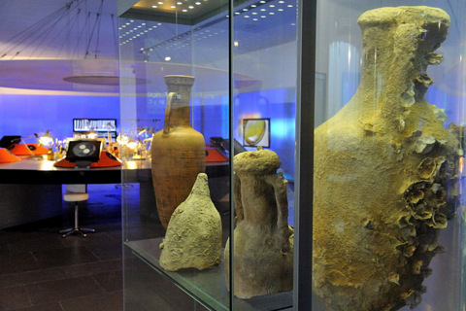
The tall ceramic amphora located at (177,151) less wide than 40 cm? True or false? true
Please tell me the depth of the tall ceramic amphora located at (177,151) as seen from the camera. Answer in centimetres. ~317 cm
Tell me the actual length of the amphora handle located at (168,113). Answer in centimetres. ~19 cm
length the tall ceramic amphora located at (177,151) please
Answer in centimetres. ~68 cm
Please determine how far apart the tall ceramic amphora located at (177,151) and the amphora handle located at (168,113) are. Answer in centimetres. ~18 cm
